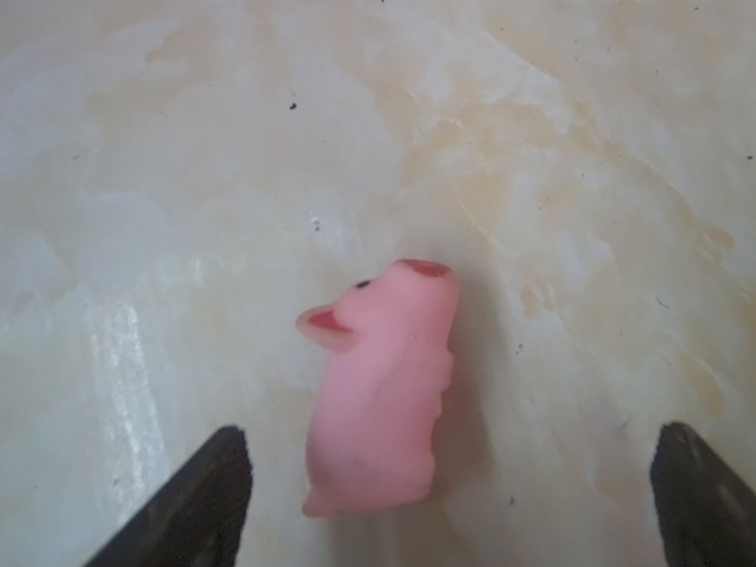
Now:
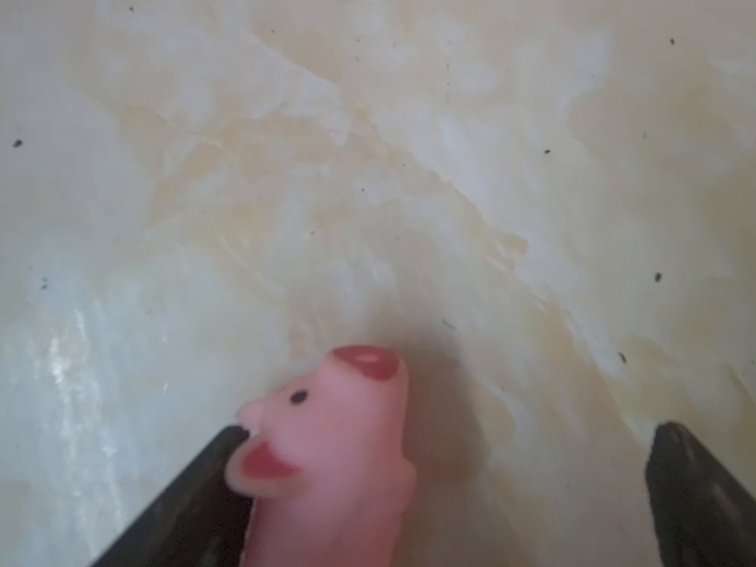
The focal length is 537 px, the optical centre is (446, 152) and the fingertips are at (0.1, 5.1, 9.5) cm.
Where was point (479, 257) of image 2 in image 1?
[689, 246]
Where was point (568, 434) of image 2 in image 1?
out of view
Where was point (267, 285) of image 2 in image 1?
[502, 249]
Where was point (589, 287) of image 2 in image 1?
out of view
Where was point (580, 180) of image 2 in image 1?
out of view
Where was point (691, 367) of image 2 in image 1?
out of view
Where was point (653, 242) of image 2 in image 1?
out of view
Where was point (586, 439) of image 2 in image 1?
out of view
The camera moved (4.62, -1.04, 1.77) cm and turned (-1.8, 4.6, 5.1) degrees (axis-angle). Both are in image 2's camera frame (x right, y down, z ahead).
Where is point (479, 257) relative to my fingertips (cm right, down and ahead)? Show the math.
Match in image 1: (689, 246)
Lens distortion: small
Corrected for the turn = (689, 246) rotated by (1.8, -4.6, -5.1) degrees = (644, 207)
Shift in x = 644 − 479 = 165 px
Pixels from centre = 644 − 446 = 198 px
Depth = (focal length × move right − pixels from centre × move ahead) / shift = (537 × 4.62 − 198 × 1.77) / 165 = (2480.94 − 350.46) / 165 = 2130.48 / 165 = 12.9 cm
Right of the camera = (x − centre x) × depth / focal length = (479 − 446) × 12.9 / 537 = 0.8 cm
Down from the camera = (y − centre y) × depth / focal length = (257 − 152) × 12.9 / 537 = 2.5 cm
From the fingertips = (right, down, depth) − fingertips = (0.8, 2.5, 12.9) − (0.1, 5.1, 9.5) = (0.7, -2.6, 3.4) cm
Would the fingertips close on that exact spot? no
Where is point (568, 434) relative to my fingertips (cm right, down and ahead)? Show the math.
Match in image 1: out of view, so can't triangulate
Estimated depth ≈ 12.0 cm
Right of the camera ≈ 2.7 cm
Down from the camera ≈ 5.9 cm
From the fingertips = (right, down, depth) − fingertips = (2.7, 5.9, 12.0) − (0.1, 5.1, 9.5) = (2.6, 0.8, 2.5) cm
Would the fingertips close on that exact spot? no
